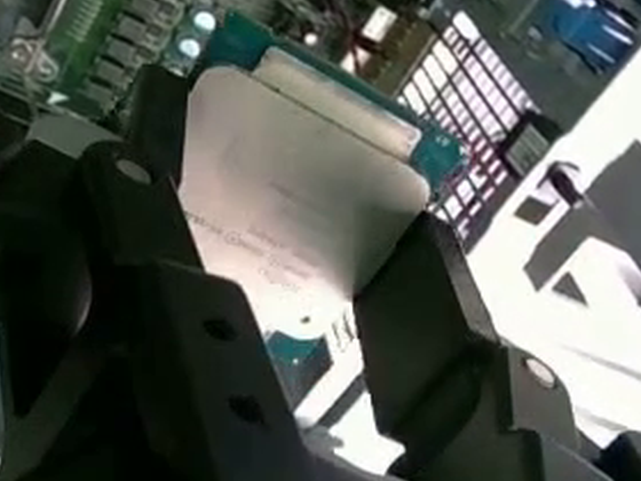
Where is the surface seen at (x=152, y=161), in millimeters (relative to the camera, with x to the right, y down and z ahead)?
(-22, -10, 117)

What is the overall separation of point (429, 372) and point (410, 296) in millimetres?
16

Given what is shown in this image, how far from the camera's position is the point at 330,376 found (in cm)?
28.8

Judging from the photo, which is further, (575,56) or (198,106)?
(575,56)

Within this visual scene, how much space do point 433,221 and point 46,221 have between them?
7.1 cm

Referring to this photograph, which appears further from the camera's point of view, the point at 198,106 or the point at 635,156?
the point at 635,156

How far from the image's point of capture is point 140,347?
0.086m

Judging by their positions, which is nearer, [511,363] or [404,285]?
[511,363]

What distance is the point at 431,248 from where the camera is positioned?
14.9 cm

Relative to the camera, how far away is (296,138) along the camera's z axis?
0.145 metres

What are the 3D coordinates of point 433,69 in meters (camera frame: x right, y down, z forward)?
(0.040, -0.061, 0.331)

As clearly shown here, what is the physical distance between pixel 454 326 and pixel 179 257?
0.166 ft

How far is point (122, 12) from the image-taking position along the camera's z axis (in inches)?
13.50

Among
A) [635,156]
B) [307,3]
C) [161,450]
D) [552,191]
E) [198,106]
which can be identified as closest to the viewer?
[161,450]

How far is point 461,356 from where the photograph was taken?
0.431 ft

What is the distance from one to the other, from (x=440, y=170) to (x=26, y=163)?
7.0 centimetres

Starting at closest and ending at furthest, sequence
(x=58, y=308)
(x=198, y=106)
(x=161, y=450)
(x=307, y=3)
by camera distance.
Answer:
(x=161, y=450) → (x=58, y=308) → (x=198, y=106) → (x=307, y=3)

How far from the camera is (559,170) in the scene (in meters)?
0.236

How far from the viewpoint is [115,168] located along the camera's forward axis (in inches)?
4.33

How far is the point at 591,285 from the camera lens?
0.496 m

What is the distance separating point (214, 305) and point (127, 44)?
275 mm

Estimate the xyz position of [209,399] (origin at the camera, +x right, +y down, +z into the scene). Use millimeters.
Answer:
(-10, 14, 79)

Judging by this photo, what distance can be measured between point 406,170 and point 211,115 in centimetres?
3.3
